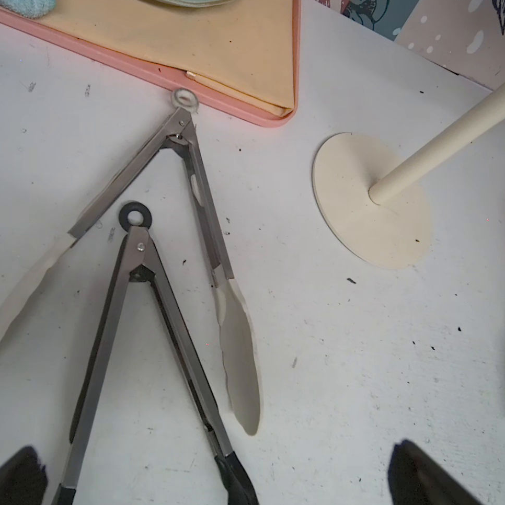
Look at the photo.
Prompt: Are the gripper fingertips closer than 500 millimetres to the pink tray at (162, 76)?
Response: Yes.

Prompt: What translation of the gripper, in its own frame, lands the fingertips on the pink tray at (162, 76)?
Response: Left 41 millimetres; up 85 millimetres; forward 271 millimetres.

